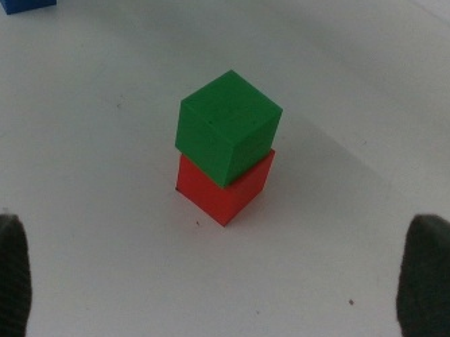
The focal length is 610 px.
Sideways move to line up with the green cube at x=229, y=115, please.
Right by 2.4 cm
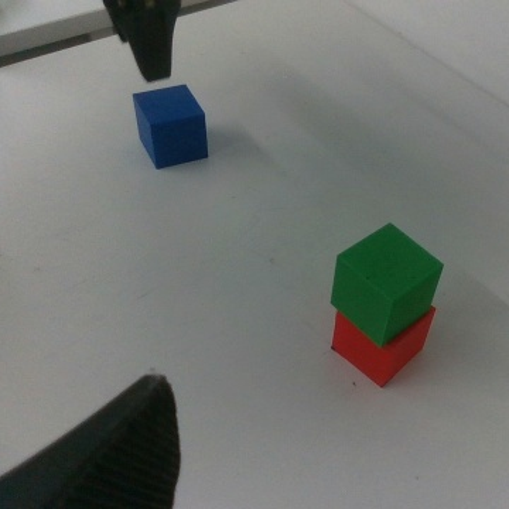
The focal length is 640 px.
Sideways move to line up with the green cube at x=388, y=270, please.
Right by 2.4 cm
